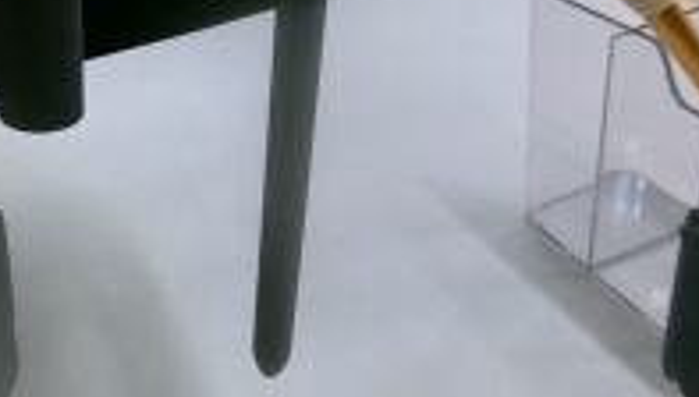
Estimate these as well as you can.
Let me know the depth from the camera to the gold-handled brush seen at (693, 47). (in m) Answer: 0.201 meters
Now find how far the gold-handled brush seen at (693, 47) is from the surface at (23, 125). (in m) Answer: 0.174 meters
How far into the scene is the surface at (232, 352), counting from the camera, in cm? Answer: 27.7 centimeters
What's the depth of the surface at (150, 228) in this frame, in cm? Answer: 34.4 centimeters
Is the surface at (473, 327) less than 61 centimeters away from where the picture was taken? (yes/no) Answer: yes
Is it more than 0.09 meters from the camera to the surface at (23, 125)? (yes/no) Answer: yes
